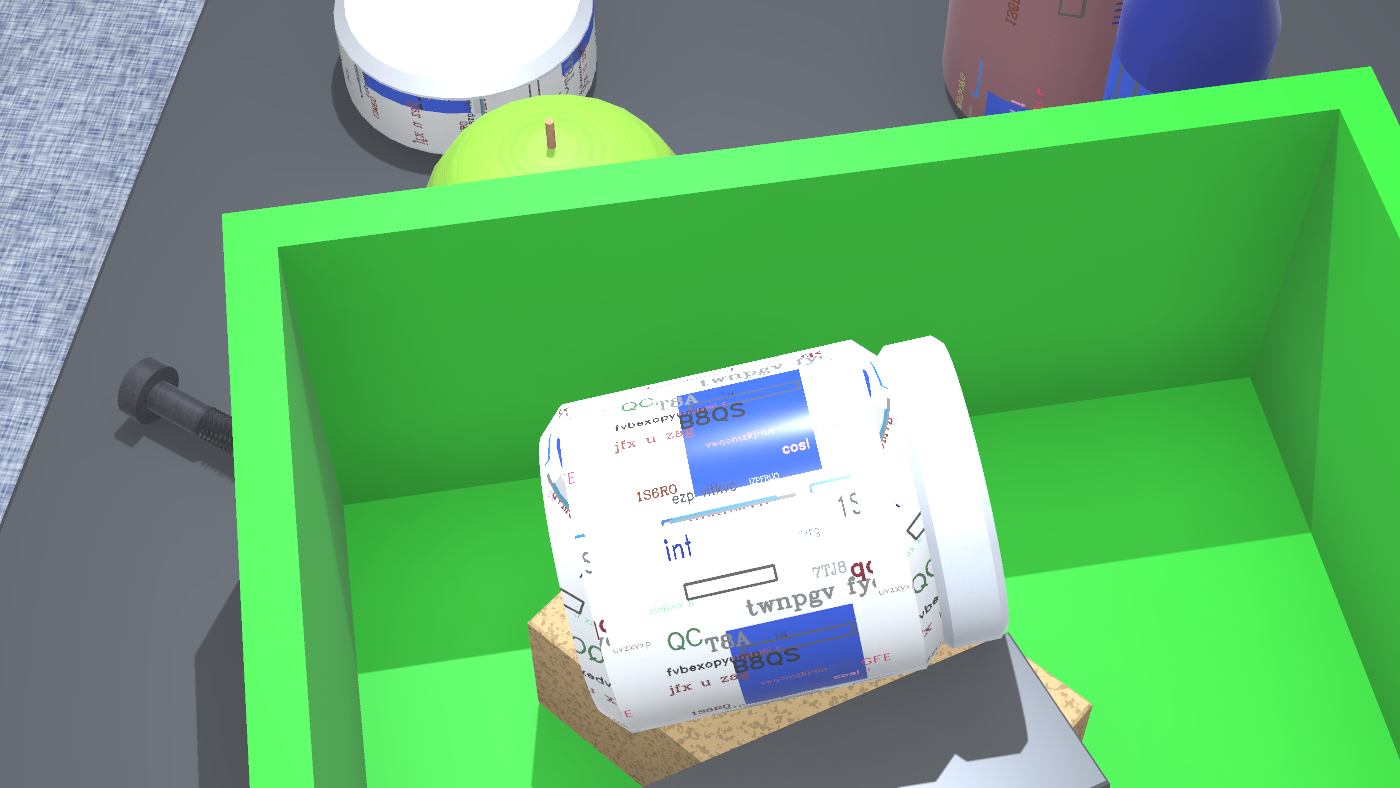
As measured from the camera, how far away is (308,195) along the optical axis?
706 millimetres

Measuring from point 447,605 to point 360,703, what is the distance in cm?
3.8

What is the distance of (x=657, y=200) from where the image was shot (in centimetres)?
54.7

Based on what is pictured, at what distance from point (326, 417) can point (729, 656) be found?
0.175 meters

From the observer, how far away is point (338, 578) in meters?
0.581

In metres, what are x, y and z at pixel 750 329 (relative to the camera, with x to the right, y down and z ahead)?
(0.014, -0.018, 0.597)

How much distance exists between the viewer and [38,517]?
0.634 meters

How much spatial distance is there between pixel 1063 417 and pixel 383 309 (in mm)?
211

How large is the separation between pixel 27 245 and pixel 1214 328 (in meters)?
1.269

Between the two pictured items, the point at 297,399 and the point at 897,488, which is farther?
the point at 297,399

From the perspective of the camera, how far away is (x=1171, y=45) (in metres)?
0.603

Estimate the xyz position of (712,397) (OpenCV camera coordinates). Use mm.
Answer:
(3, 1, 480)

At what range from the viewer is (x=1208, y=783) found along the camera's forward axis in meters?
0.579

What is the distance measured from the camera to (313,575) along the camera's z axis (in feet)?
1.684

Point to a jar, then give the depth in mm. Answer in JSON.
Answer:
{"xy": [770, 530], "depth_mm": 462}

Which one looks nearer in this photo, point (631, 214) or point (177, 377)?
point (631, 214)

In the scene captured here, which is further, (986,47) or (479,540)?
(986,47)

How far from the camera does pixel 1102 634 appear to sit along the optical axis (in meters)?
0.605
